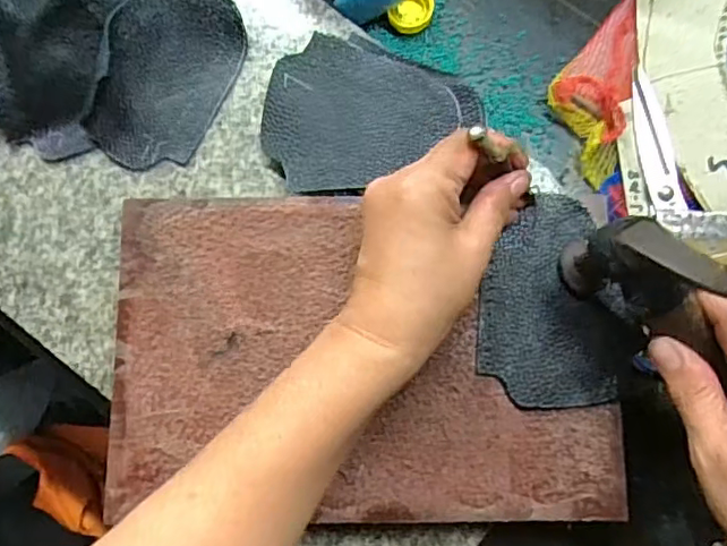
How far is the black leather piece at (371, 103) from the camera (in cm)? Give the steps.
Edges: (262, 113), (484, 113)
True size ≈ 13.4 cm
Size in the image = 484 − 262 = 222 px
Focal length ≈ 640 px
Depth = focal length × true size ÷ size in the image = 640 × 13.4 ÷ 222 = 38.6 cm
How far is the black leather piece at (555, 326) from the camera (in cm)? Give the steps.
Edges: (558, 194), (558, 409)
True size ≈ 12.0 cm
Size in the image = 409 − 194 = 215 px
Depth = focal length × true size ÷ size in the image = 640 × 12.0 ÷ 215 = 35.7 cm
